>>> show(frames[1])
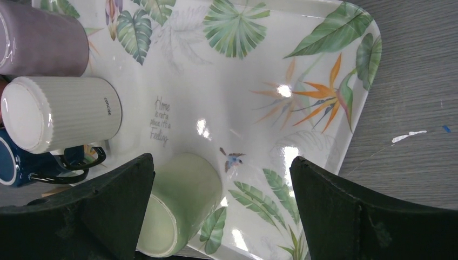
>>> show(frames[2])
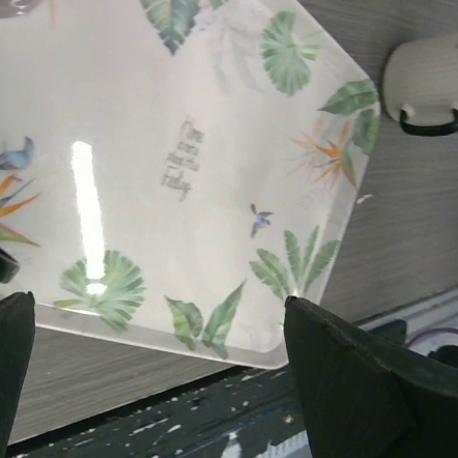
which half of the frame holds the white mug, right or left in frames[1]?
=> Left.
